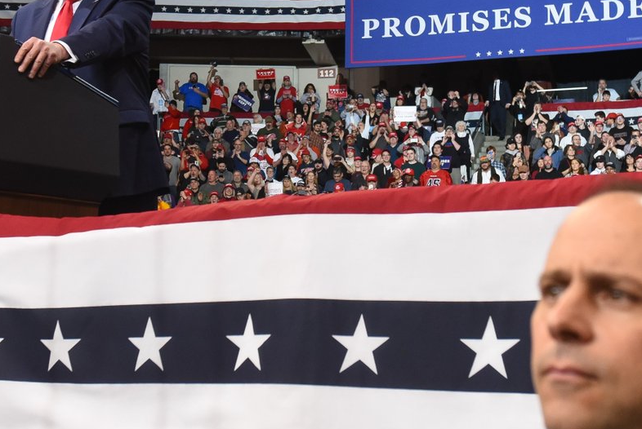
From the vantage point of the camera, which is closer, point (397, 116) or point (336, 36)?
point (397, 116)

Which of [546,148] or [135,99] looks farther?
[546,148]

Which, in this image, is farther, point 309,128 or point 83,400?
point 309,128

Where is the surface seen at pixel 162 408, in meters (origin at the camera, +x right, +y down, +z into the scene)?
(-0.37, 0.45, 2.34)

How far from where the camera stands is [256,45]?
866 inches

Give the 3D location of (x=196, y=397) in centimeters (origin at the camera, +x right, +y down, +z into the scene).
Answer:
(-29, 42, 230)

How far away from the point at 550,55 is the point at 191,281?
57.4ft

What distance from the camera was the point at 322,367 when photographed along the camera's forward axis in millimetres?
2134

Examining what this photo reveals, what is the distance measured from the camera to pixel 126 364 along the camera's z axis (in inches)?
95.3

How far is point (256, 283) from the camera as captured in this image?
227 cm

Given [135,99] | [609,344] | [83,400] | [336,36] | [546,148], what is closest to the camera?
[609,344]

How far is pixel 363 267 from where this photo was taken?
2.14 meters

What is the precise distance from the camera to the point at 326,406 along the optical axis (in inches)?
83.2

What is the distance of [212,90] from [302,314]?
1718 cm

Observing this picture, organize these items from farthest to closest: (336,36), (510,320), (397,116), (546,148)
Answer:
(336,36)
(397,116)
(546,148)
(510,320)

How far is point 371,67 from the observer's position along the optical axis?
2012 cm

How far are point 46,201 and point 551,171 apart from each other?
374 inches

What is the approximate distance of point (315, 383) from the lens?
214cm

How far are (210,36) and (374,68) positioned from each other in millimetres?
3686

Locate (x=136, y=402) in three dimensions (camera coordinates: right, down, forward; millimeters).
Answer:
(-440, 450, 2388)

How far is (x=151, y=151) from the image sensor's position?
303 cm

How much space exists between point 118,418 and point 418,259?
859mm

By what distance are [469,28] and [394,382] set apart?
16937 mm
